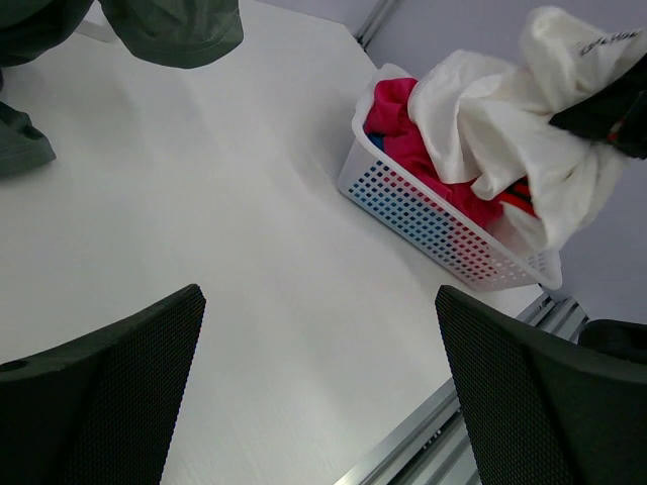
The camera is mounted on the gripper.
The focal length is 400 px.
[request] am i right that pixel <199, 372> is further from camera than pixel <36, 409>
Yes or no?
[reply] yes
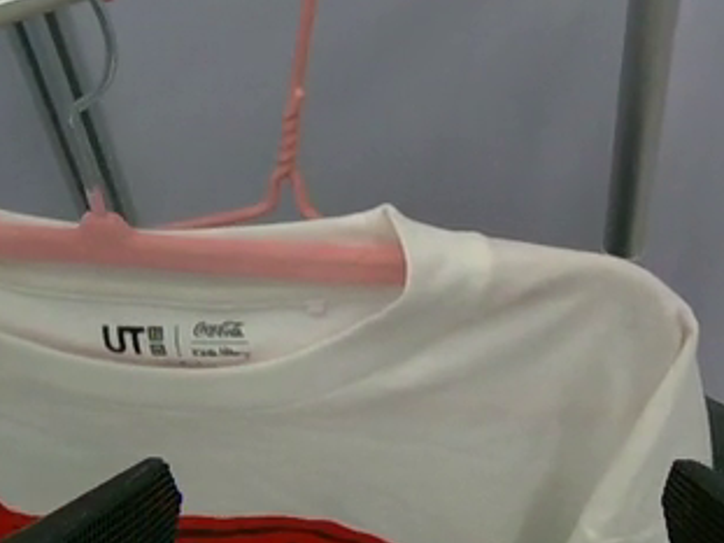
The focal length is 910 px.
[request] am i right that pixel <352, 357> is further from camera than pixel <527, 201>
Yes or no?
[reply] no
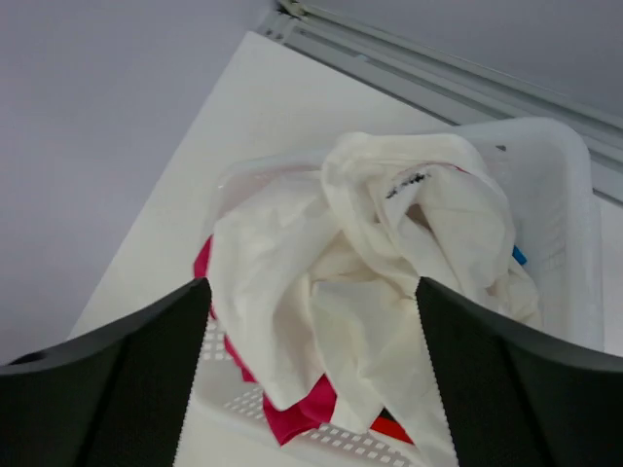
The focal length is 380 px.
[request] am i right that pixel <459, 346> is further from camera than pixel <453, 239>
Yes or no?
[reply] no
